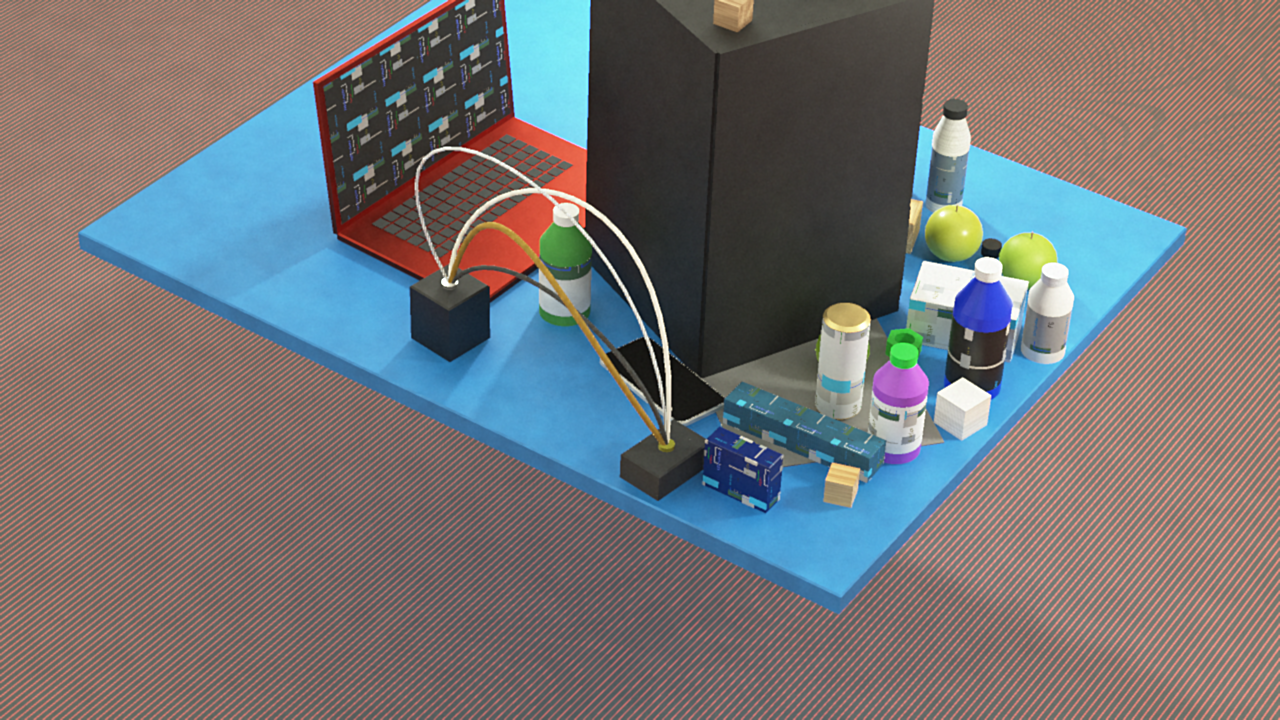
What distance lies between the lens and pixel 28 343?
4.185 m

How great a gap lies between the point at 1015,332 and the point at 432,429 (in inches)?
46.53

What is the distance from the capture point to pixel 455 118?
3431 millimetres

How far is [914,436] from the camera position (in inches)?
118.02

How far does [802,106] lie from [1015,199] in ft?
1.872

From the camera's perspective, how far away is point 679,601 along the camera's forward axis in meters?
3.771

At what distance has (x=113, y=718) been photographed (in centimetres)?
355.9

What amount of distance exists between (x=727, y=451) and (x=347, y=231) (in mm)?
654

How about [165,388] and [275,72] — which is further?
[275,72]

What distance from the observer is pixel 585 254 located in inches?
123.87

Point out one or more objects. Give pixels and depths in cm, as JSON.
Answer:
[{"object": "can", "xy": [842, 361], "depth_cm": 301.6}, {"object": "box", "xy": [742, 469], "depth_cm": 292.8}]

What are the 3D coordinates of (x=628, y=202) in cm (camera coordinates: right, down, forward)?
(-1.4, -18.5, 314.8)

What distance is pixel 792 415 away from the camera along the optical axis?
301.9 cm

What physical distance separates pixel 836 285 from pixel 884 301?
89 millimetres

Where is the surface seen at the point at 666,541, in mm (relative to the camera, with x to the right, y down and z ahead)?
(38, 262, 3869)

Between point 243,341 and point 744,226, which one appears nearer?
point 744,226

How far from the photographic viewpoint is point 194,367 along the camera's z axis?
163.44 inches

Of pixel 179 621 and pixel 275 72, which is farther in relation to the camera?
pixel 275 72
